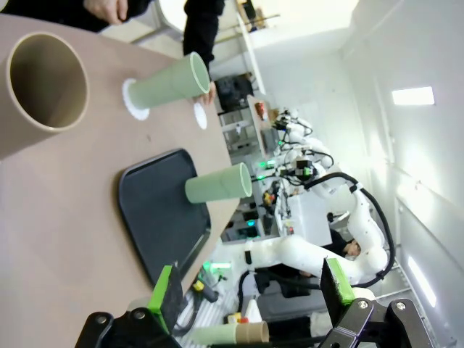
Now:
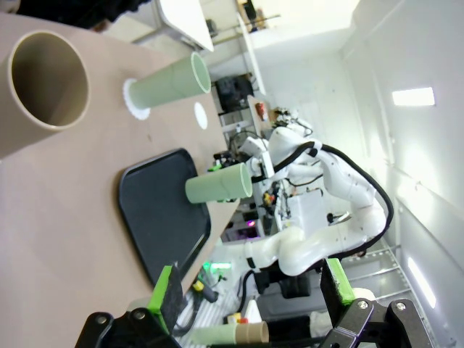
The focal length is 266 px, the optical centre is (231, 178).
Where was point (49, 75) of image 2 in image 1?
[48, 77]
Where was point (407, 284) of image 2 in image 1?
[407, 283]
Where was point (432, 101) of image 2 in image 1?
[432, 101]
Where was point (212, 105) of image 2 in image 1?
[212, 105]
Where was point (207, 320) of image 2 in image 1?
[207, 319]
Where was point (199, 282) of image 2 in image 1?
[199, 282]
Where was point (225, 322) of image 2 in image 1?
[226, 322]
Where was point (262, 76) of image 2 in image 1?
[261, 76]
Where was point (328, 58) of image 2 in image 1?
[327, 57]
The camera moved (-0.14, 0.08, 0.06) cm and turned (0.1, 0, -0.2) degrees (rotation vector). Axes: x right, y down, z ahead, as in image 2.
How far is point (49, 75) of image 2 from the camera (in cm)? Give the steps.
In image 1: (48, 77)
Lens distortion: too large to triangulate
Depth by eye ≈ 19.4 cm
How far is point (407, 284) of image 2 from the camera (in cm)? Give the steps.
In image 1: (407, 283)
Lens distortion: too large to triangulate
Depth by eye ≈ 323.7 cm
